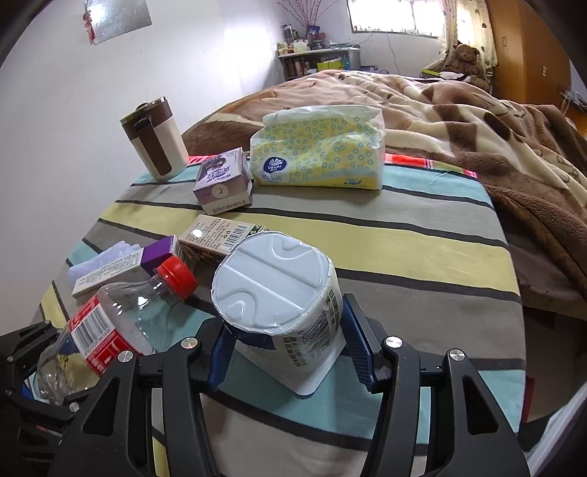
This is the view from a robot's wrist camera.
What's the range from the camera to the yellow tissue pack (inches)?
7.9 inches
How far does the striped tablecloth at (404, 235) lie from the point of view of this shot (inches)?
6.2 inches
